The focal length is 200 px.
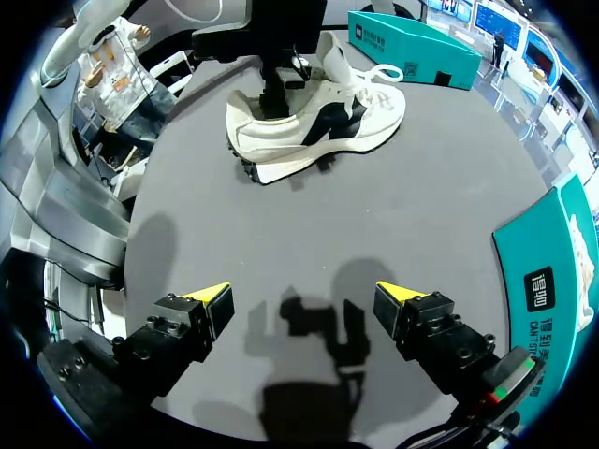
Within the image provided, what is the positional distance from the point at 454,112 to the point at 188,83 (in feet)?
2.718

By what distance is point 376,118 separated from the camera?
243 mm

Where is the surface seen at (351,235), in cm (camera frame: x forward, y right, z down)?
(22.9, 5.9, 2.3)

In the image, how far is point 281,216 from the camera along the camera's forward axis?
0.250 meters

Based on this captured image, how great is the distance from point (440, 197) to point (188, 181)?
0.399 metres

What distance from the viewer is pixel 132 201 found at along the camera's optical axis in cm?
63.4

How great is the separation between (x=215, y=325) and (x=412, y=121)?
0.404 meters

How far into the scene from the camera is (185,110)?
417 mm

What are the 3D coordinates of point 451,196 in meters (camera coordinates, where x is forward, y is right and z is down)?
(0.229, 0.220, -0.028)

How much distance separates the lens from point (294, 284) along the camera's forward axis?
0.213 metres

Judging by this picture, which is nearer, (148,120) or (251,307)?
(251,307)

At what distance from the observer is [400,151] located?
27.2cm

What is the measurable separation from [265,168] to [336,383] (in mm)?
280

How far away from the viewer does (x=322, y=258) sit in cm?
22.2

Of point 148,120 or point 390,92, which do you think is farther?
point 148,120

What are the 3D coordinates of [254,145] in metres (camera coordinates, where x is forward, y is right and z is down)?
(0.221, -0.056, -0.084)

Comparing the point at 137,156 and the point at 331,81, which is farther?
the point at 137,156

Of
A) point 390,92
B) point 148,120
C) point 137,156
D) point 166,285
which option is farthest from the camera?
point 137,156

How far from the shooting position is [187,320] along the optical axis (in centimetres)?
6.2

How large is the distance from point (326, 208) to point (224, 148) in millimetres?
214

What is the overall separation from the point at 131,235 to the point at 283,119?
341 millimetres

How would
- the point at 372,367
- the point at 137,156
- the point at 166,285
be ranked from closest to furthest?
the point at 372,367 → the point at 166,285 → the point at 137,156

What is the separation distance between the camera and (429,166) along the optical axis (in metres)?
0.254
